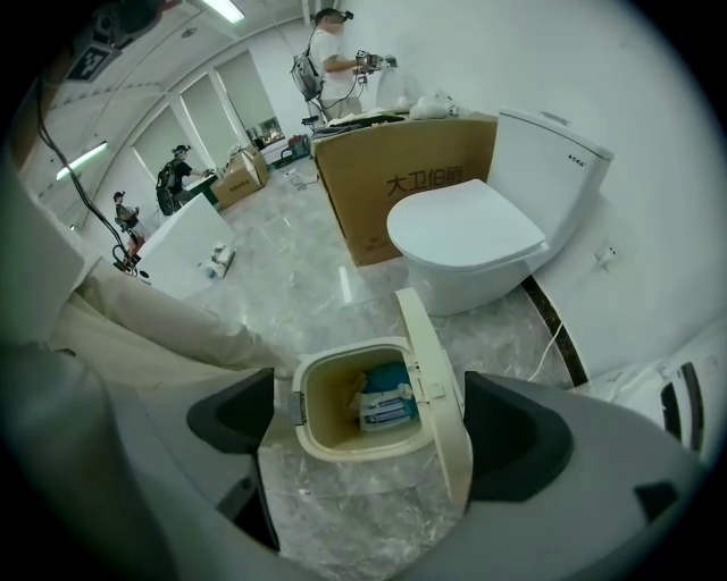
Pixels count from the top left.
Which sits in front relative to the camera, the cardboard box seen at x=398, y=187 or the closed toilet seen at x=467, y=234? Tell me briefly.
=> Closer: the closed toilet
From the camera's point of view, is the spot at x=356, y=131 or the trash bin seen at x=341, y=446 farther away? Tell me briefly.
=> The farther one is the spot at x=356, y=131.
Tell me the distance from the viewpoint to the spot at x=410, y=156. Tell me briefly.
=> Depth: 50.5 centimetres.
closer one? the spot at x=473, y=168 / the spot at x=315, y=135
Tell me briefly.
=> The spot at x=315, y=135 is closest.
